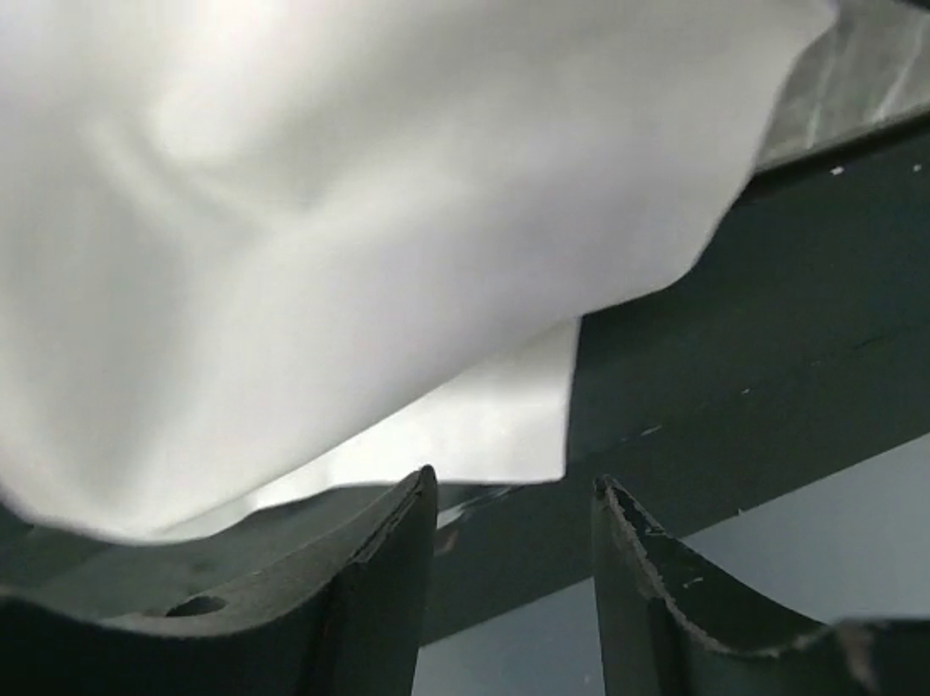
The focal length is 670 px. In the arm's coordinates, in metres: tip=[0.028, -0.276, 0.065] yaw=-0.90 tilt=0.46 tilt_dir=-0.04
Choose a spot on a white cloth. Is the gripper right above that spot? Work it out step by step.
White cloth: pixel (283, 212)
Going straight down, the gripper lands at: (467, 387)
Error right in the picture ≈ -0.041 m
Error up in the picture ≈ 0.052 m
Picture right, in the arm's axes = (cos(yaw), sin(yaw)) = (cos(-0.90), sin(-0.90)) = (0.622, -0.783)
Picture up, in the arm's axes = (-sin(yaw), cos(yaw)) = (0.783, 0.622)
Move = error right × picture right + error up × picture up = -0.041 × (0.622, -0.783) + 0.052 × (0.783, 0.622) = (0.015, 0.064) m
New position = tip + move = (0.028, -0.276) + (0.015, 0.064) = (0.043, -0.212) m
Distance to move = √(0.015² + 0.064²) = 0.066 m
Lined up (within 0.02 m)? 0.066 ≥ 0.02, so no
